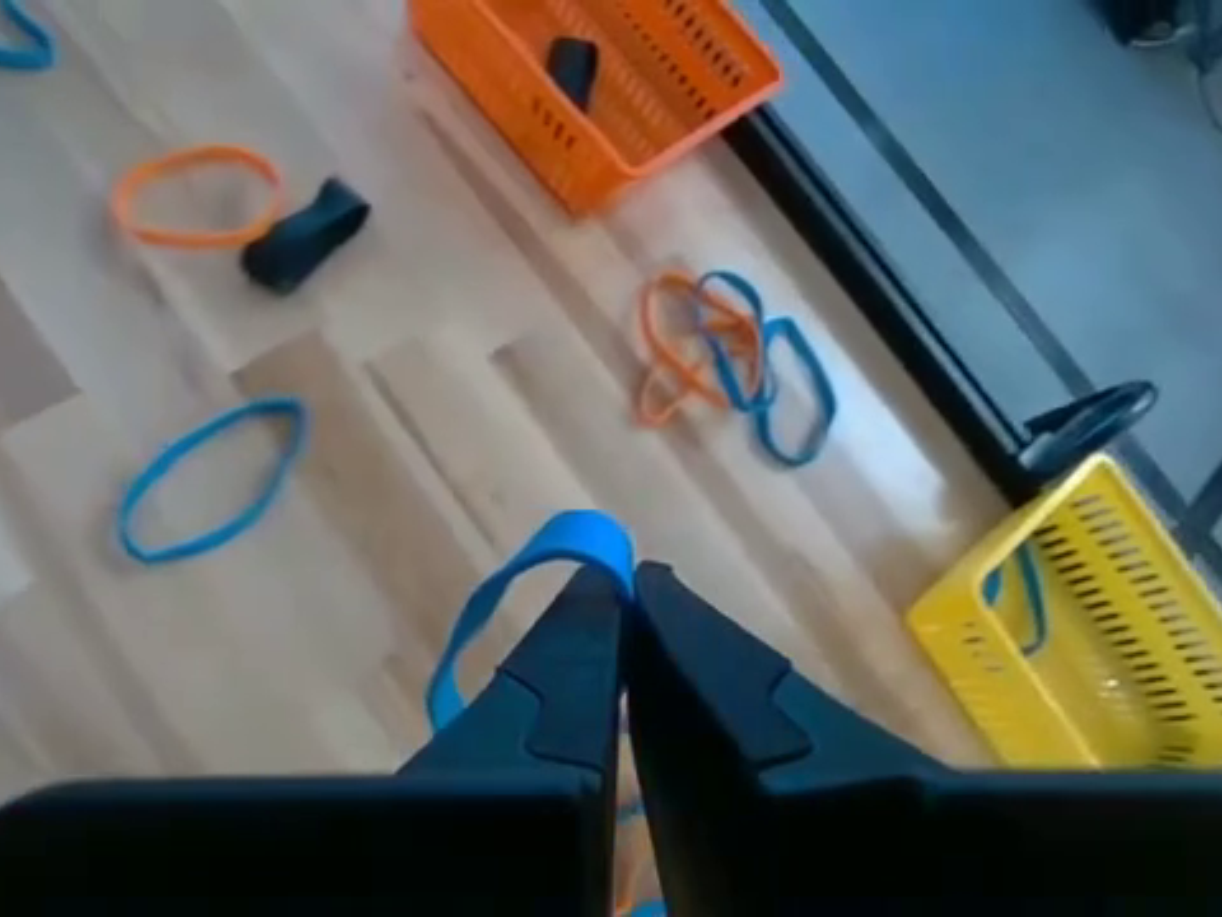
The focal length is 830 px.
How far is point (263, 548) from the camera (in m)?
0.289
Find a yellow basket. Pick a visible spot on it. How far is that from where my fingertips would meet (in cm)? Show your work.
Where the fingertips would meet: pixel (630, 600), depth ≈ 10.9 cm
Yellow basket: pixel (1141, 689), depth ≈ 39.4 cm
Forward = object depth − fingertip depth = 39.4 − 10.9 = 28.5 cm
Right of the fingertips ≈ 27.4 cm
Down from the fingertips ≈ 9.2 cm
Straight-line distance = √(forward² + right² + down²) = √(28.5² + 27.4² + 9.2²) = 40.6 cm
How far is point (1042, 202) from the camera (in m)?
1.918
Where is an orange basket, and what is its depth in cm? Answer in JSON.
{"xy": [683, 67], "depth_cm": 39.7}
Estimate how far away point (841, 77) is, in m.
1.815
